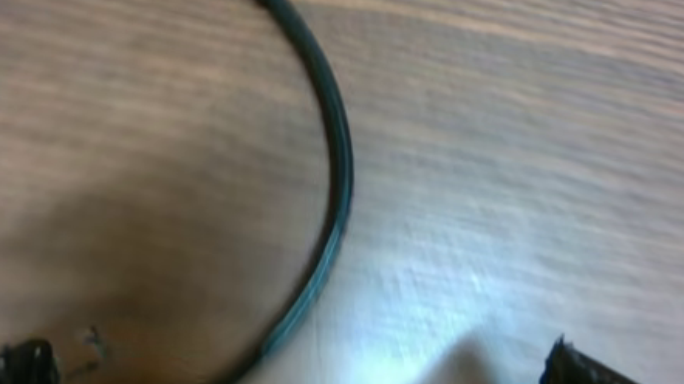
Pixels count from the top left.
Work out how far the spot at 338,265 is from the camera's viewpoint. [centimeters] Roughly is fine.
12 centimetres, roughly.
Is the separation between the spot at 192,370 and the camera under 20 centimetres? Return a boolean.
True
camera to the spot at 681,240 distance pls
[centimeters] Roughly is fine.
About 13 centimetres from the camera.
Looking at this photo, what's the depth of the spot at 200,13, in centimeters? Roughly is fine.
Its depth is about 14 centimetres.
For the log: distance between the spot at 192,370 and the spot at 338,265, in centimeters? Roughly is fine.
It comes to 4 centimetres.
